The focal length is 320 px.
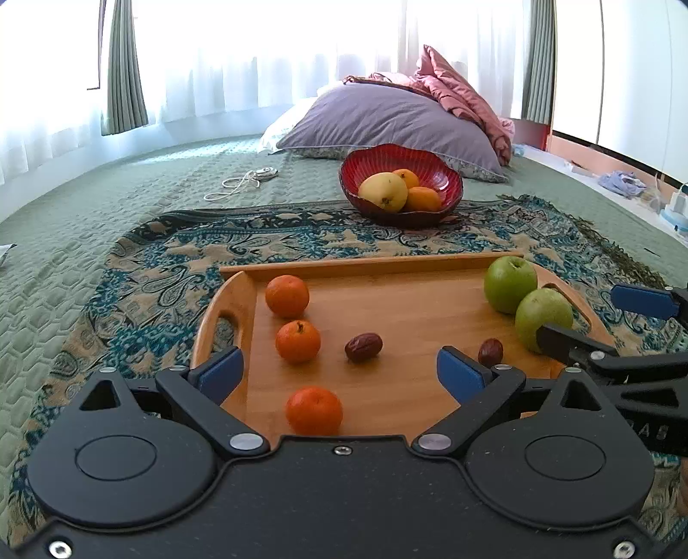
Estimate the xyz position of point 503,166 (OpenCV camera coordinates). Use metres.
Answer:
(0.553, -0.359, 0.962)

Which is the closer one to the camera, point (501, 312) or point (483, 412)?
point (483, 412)

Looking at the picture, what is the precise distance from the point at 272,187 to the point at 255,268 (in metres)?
0.375

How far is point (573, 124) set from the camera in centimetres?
114.5

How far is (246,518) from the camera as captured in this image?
39 mm

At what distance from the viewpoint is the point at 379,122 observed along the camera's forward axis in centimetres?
84.0

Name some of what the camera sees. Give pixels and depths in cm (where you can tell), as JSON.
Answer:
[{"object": "red bowl", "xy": [400, 186], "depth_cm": 47.7}, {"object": "wooden tray", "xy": [413, 265], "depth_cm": 35.3}, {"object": "purple pillow", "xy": [387, 118], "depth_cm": 83.9}, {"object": "white cable", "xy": [243, 183]}]

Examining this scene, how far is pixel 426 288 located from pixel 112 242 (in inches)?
20.07

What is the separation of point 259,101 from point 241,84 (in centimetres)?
12.9

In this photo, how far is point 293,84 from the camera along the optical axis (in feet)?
4.347

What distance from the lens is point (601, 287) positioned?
0.326m

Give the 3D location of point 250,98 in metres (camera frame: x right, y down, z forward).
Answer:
(-0.443, -0.824, 1.335)

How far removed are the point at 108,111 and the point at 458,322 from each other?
159.1cm

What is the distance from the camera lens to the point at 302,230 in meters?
0.456

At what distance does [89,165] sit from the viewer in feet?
3.593

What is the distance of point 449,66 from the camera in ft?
3.105

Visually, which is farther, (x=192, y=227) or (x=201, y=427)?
(x=192, y=227)

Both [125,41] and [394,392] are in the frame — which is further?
[125,41]
